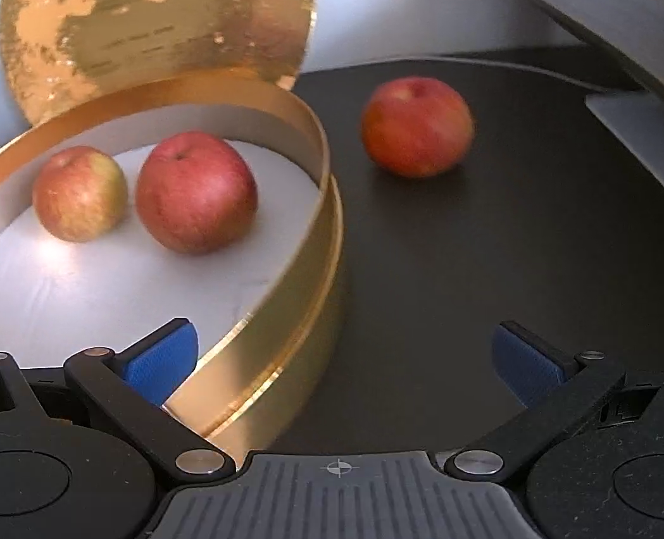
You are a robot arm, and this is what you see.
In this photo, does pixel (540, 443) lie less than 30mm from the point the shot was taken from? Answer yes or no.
no
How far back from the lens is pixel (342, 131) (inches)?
17.3
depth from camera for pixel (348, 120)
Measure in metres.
0.451
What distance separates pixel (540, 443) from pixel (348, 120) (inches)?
16.7
